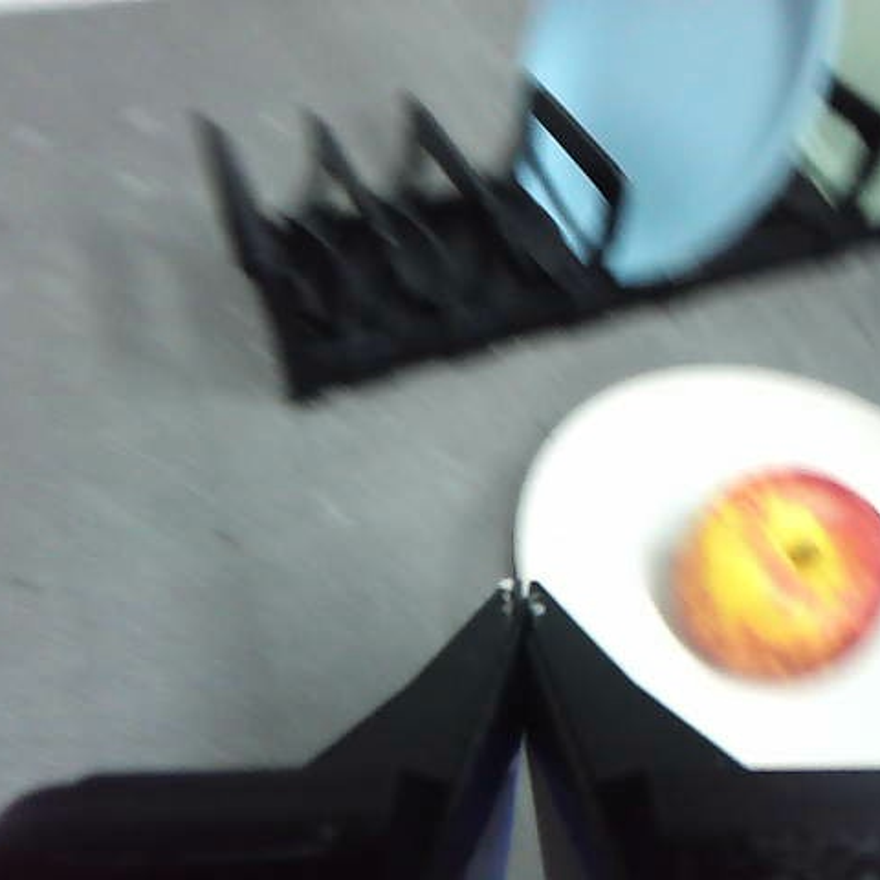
width (the apple) (cm):
7.6
